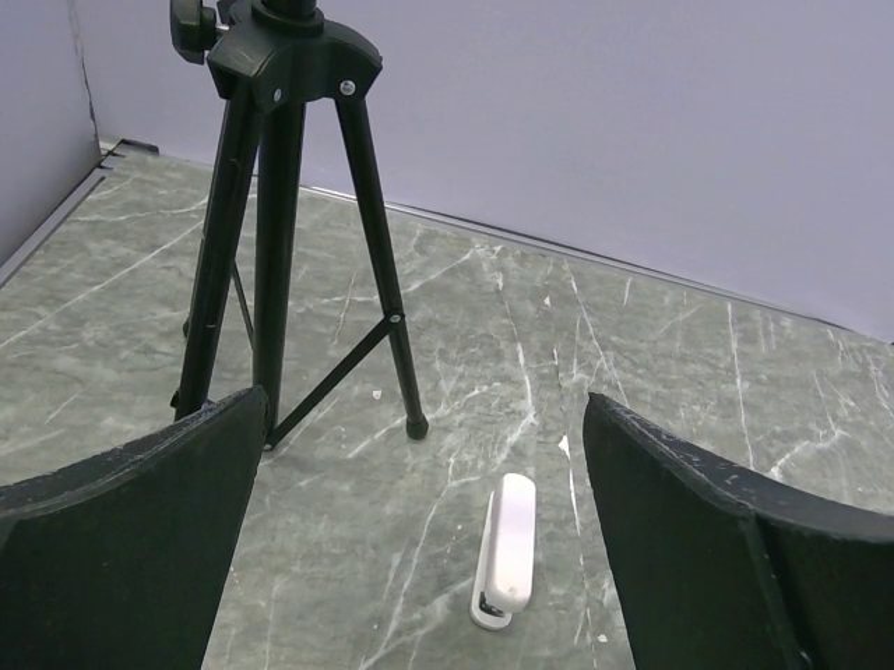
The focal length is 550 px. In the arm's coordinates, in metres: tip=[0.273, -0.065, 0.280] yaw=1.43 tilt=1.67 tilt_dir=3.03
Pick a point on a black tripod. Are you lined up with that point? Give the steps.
Black tripod: pixel (277, 59)
Going straight down, the gripper lands at: (309, 666)
Error right in the image ≈ -0.067 m
Error up in the image ≈ 0.112 m
Image right, in the arm's axes = (cos(yaw), sin(yaw)) = (cos(1.43), sin(1.43)) = (0.140, 0.990)
Image up, in the arm's axes = (-sin(yaw), cos(yaw)) = (-0.990, 0.140)
Move = error right × image right + error up × image up = -0.067 × (0.140, 0.990) + 0.112 × (-0.990, 0.140) = (-0.120, -0.051) m
Target = tip + move = (0.273, -0.065) + (-0.120, -0.051) = (0.153, -0.116) m
Distance to move = √((-0.120)² + (-0.051)²) = 0.130 m
Lined up (within 0.02 m)? 0.130 ≥ 0.02, so no
